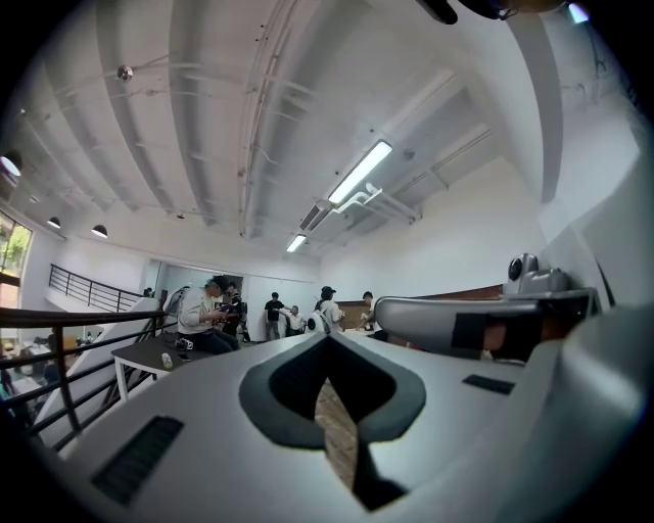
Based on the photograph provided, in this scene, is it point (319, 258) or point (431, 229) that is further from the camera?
point (319, 258)

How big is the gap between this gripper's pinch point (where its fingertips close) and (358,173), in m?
1.89

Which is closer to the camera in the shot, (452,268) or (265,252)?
(452,268)

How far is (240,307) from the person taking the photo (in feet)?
8.65

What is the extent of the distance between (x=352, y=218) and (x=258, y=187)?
5.964 feet

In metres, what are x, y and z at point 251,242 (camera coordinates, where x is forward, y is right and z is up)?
(4.519, -2.255, 0.468)

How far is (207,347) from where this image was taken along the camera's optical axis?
1.15 meters

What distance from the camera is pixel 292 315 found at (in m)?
4.04

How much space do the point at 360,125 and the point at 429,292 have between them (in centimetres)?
251.7

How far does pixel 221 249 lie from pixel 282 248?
1.89 m

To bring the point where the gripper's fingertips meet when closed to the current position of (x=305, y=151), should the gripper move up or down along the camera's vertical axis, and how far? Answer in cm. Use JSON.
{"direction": "up", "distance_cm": 157.2}

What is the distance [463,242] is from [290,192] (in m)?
2.97

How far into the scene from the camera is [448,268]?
1.85 metres

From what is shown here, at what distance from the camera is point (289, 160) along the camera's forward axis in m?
2.10

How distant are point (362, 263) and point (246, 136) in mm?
3211

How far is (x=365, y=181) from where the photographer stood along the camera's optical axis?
2.22 meters

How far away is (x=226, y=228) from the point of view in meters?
4.22

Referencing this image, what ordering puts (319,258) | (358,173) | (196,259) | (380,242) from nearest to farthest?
(358,173) → (380,242) → (196,259) → (319,258)

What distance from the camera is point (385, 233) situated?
3.00 m

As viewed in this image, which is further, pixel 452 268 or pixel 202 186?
pixel 202 186

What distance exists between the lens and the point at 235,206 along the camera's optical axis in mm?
3282

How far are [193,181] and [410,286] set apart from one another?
14.574 feet

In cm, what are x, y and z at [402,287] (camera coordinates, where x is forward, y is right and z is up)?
(251.5, 137.4, -53.1)

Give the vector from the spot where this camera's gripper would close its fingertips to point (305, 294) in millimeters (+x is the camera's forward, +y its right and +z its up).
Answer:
(4821, -639, -1168)

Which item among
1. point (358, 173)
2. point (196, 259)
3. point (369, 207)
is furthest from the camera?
point (196, 259)

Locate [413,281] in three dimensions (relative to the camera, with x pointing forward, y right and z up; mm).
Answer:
(2339, 1487, -400)

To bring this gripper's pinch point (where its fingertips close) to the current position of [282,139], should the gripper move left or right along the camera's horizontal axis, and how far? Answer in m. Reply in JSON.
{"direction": "left", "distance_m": 0.575}
